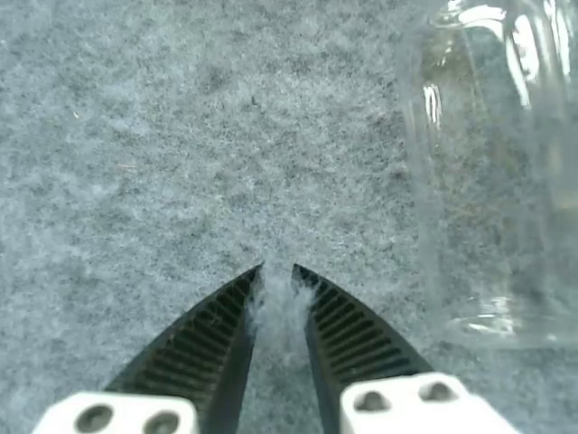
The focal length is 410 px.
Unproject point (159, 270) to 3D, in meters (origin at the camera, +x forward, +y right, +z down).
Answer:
(0.140, -0.045, 0.018)

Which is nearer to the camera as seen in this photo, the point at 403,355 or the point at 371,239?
the point at 403,355

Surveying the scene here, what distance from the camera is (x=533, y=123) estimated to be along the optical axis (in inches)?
5.36

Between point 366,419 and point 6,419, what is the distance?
5.34 inches

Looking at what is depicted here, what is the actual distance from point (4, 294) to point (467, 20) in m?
0.186

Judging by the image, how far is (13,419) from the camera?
0.459ft

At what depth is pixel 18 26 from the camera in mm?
151

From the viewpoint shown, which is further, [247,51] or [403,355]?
[247,51]

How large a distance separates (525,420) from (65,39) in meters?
0.204

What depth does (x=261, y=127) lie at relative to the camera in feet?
0.465

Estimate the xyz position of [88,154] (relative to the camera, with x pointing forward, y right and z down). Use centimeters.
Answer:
(14.5, -7.1, -2.2)

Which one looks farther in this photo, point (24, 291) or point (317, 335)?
point (24, 291)

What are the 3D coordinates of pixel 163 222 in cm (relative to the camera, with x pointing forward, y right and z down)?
(14.1, -4.4, 0.2)

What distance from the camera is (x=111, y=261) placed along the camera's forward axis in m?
0.142

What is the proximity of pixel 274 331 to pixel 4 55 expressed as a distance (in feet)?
0.461

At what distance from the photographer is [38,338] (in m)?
0.141

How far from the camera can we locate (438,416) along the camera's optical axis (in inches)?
2.79

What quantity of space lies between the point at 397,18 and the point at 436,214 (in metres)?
0.069

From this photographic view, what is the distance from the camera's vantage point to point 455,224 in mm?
135

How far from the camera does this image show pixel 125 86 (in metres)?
0.146
